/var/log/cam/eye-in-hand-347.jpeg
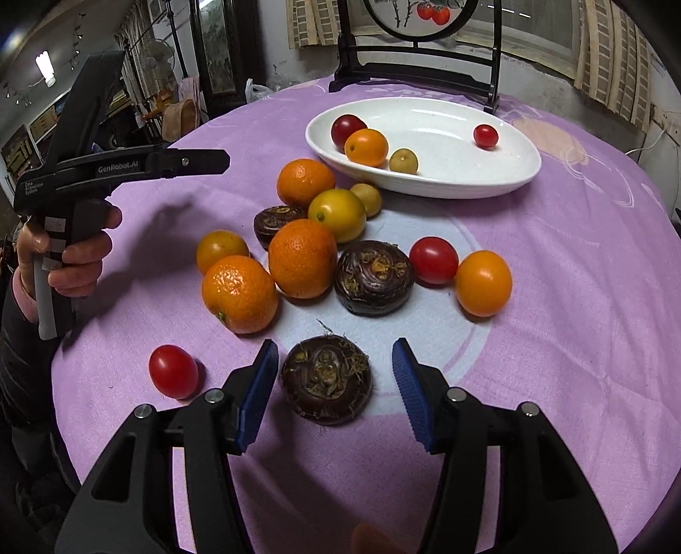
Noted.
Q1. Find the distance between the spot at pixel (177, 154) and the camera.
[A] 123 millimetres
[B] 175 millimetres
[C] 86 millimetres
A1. A

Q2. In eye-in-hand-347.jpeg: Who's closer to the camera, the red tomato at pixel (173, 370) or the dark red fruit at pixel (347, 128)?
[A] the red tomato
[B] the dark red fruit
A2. A

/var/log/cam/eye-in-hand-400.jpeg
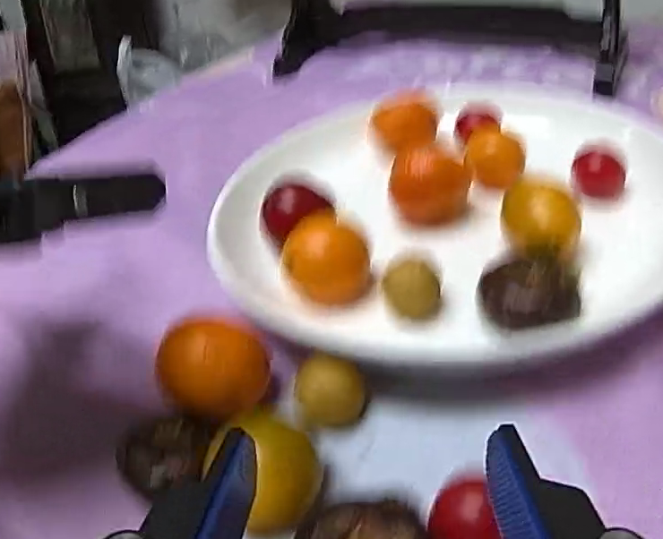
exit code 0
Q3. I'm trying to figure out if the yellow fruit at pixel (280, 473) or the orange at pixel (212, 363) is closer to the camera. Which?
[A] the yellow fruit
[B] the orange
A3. A

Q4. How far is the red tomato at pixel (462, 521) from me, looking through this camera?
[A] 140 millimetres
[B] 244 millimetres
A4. A

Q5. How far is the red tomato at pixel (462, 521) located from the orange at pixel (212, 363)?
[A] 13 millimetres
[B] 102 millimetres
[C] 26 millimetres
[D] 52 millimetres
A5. B

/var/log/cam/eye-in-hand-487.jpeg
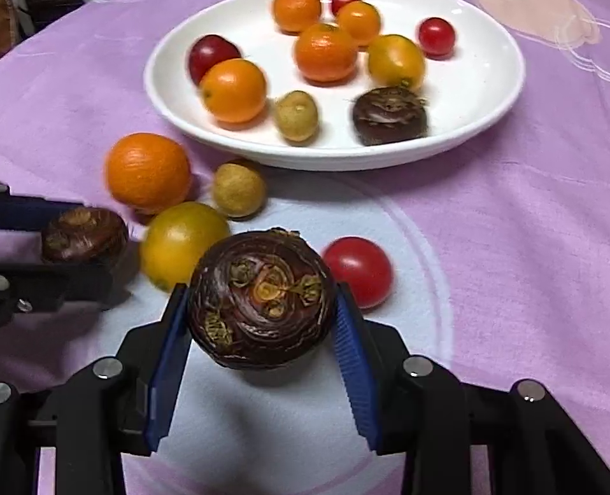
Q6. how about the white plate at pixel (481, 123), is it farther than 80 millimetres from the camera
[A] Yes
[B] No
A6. A

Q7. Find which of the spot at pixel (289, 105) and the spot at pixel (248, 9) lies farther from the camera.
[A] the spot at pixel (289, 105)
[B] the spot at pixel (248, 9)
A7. B

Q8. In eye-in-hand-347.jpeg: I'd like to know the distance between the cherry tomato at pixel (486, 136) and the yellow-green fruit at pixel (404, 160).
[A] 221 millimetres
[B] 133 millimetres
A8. B

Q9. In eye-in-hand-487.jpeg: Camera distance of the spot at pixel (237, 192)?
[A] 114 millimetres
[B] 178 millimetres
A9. B

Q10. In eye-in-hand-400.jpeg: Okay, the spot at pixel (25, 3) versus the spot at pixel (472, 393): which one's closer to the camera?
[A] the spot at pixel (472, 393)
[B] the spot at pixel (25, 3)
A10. A

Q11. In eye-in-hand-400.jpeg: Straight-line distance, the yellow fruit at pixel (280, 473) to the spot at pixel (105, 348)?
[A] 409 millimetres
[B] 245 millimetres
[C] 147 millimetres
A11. C

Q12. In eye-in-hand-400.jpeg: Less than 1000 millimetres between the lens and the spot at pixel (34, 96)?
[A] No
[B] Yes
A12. A

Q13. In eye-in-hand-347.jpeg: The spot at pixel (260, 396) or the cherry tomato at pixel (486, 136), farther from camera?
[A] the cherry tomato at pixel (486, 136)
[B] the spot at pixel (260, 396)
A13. A

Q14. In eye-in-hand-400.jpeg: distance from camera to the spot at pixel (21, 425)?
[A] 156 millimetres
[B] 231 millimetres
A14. B

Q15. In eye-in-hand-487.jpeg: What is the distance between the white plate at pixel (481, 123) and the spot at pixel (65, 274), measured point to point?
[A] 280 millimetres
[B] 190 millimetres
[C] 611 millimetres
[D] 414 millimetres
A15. B

